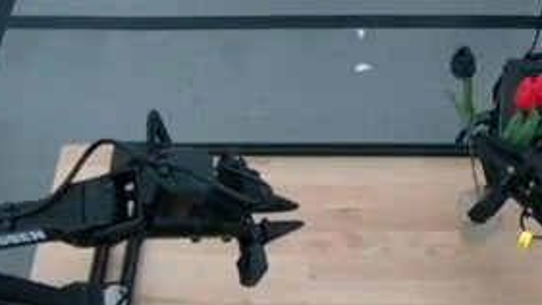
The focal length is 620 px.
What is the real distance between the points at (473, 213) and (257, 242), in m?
0.33
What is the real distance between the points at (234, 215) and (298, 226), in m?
0.11
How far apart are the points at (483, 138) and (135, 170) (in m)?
0.50
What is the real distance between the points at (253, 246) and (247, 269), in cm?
2.9
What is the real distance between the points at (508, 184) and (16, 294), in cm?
69.8
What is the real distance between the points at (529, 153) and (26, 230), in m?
0.67
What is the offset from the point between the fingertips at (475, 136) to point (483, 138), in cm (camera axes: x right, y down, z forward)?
1.1, 0.4, -0.6
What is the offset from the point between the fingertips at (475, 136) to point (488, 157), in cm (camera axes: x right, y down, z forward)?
1.6, 3.5, -1.9
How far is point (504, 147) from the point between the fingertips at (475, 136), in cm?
4.7
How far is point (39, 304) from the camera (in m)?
0.85
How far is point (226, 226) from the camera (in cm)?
76.0
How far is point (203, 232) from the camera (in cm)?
75.2
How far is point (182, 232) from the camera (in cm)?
73.8
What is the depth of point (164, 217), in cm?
71.5
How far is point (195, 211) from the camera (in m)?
0.73
